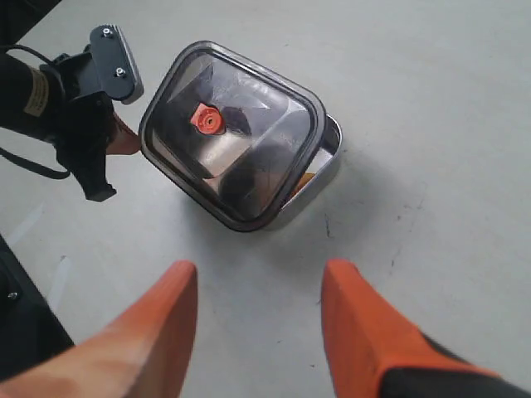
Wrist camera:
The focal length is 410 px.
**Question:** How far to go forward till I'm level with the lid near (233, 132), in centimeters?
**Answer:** That'd be 35.4 cm.

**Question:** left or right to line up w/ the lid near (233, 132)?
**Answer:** Left, I think.

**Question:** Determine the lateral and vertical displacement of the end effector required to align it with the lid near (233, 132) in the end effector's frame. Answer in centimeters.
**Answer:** It's 3.0 cm to the left and 3.8 cm down.

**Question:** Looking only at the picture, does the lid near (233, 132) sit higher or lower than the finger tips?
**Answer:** In the picture, the lid near (233, 132) appears higher than the finger tips.

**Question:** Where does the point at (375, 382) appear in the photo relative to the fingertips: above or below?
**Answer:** In the photo, the point at (375, 382) is below the fingertips.

